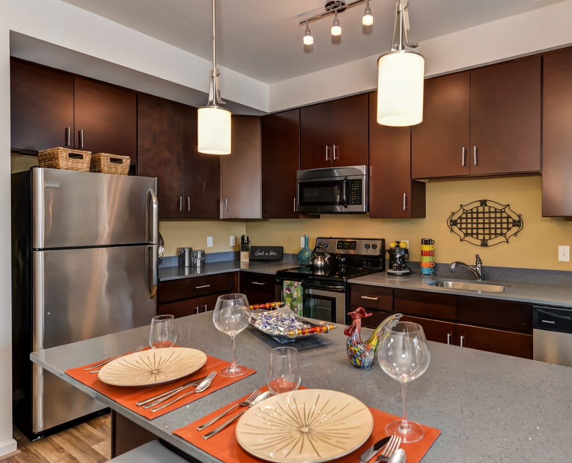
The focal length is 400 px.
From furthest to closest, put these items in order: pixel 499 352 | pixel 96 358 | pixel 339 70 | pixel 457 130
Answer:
pixel 339 70 → pixel 457 130 → pixel 499 352 → pixel 96 358

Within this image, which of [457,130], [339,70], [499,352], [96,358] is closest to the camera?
[96,358]

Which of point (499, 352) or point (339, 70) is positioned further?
point (339, 70)

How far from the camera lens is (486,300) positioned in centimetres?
242

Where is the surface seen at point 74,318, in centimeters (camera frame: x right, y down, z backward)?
(-132, 54, -249)

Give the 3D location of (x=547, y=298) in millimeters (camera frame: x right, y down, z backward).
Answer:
(1478, 377, -2256)

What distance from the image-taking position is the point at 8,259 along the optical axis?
7.55 feet

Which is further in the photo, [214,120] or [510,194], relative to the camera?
[510,194]

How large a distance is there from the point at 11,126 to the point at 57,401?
1.72 m

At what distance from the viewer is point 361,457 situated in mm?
746

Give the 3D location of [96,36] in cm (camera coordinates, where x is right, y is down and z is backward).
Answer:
(-121, -125, -255)

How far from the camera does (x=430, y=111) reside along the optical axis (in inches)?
115

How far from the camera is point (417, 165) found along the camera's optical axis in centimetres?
299

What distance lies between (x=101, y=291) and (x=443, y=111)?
2662 millimetres

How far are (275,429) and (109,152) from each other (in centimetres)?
266

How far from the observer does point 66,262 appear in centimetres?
244

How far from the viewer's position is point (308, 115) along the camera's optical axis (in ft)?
11.8

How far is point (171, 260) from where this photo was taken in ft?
12.5

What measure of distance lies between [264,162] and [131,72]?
1.46 m

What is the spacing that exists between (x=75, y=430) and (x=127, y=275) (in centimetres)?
101

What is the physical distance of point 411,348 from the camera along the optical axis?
0.84 m

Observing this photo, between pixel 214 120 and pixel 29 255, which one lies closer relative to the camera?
pixel 214 120

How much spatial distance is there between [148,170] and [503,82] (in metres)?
2.65
